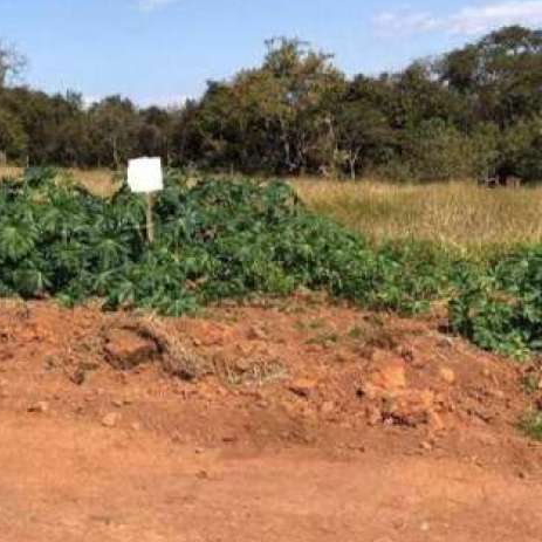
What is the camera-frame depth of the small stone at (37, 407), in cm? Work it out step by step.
Edges: (27, 407), (49, 407)
Real size across the view ≈ 11.0 cm
Apparent size = 49 - 27 = 22 px
Focal length ≈ 1130 px
Distance from the camera = focal length * real size / apparent size = 1130 * 11.0 / 22 = 565.0 cm
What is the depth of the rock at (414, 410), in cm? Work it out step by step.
Edges: (381, 407), (440, 408)
Real size across the view ≈ 28.4 cm
Apparent size = sqrt((440 - 381)^2 + (408 - 407)^2) = 59 px
Distance from the camera = focal length * real size / apparent size = 1130 * 28.4 / 59 = 543.9 cm
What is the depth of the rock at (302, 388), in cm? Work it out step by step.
Edges: (288, 387), (317, 387)
Real size across the view ≈ 14.6 cm
Apparent size = 317 - 288 = 29 px
Distance from the camera = focal length * real size / apparent size = 1130 * 14.6 / 29 = 568.9 cm
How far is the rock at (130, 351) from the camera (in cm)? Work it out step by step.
Edges: (101, 349), (158, 349)
Real size across the view ≈ 31.0 cm
Apparent size = 158 - 101 = 57 px
Distance from the camera = focal length * real size / apparent size = 1130 * 31.0 / 57 = 614.6 cm
